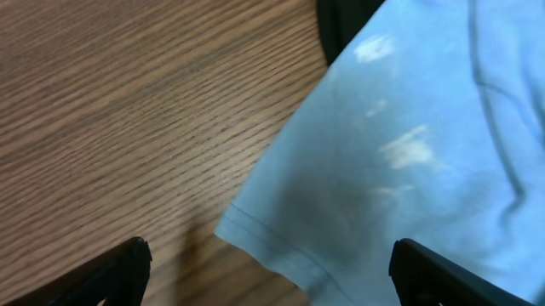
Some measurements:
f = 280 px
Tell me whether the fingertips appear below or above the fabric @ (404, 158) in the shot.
below
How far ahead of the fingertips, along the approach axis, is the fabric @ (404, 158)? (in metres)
about 0.049 m
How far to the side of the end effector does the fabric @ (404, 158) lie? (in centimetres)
6.5 cm to the right
